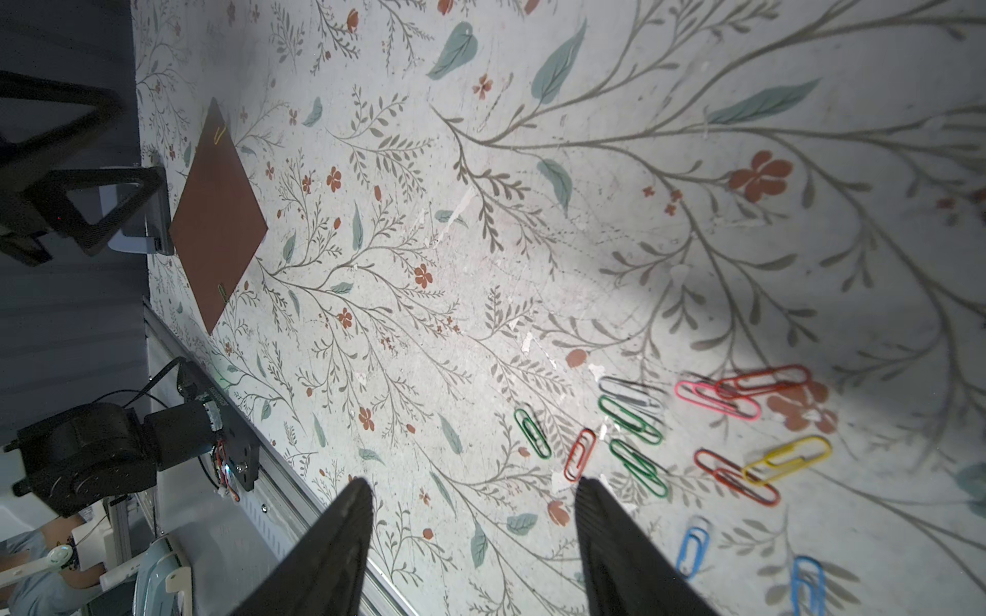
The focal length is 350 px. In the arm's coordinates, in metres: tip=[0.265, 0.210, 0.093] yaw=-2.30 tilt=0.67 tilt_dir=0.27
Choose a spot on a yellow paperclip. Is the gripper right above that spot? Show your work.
Yellow paperclip: at (799, 463)
Where the gripper would land: (579, 398)
Offset right in the image: about 0.079 m
Offset up in the image: about -0.004 m
Image right, in the arm's axes = (cos(yaw), sin(yaw)) = (cos(-2.30), sin(-2.30)) = (-0.666, -0.746)
Image up, in the arm's axes = (-sin(yaw), cos(yaw)) = (0.746, -0.666)
Move = offset right * image right + offset up * image up = 0.079 * (-0.666, -0.746) + (-0.004) * (0.746, -0.666) = (-0.056, -0.056) m
New position = tip + move = (0.265, 0.210) + (-0.056, -0.056) = (0.209, 0.154) m
Distance to move = sqrt((-0.056)^2 + (-0.056)^2) = 0.079 m
Lined up (within 0.02 m)? 0.079 >= 0.02, so no
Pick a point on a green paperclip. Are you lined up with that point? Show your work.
Green paperclip: at (634, 424)
Where the gripper would land: (579, 398)
Offset right in the image: about 0.025 m
Offset up in the image: about -0.006 m
Image right, in the arm's axes = (cos(yaw), sin(yaw)) = (cos(-2.30), sin(-2.30)) = (-0.666, -0.746)
Image up, in the arm's axes = (-sin(yaw), cos(yaw)) = (0.746, -0.666)
Move = offset right * image right + offset up * image up = 0.025 * (-0.666, -0.746) + (-0.006) * (0.746, -0.666) = (-0.021, -0.015) m
New position = tip + move = (0.265, 0.210) + (-0.021, -0.015) = (0.244, 0.195) m
Distance to move = sqrt((-0.021)^2 + (-0.015)^2) = 0.026 m
Lined up (within 0.02 m)? 0.026 >= 0.02, so no
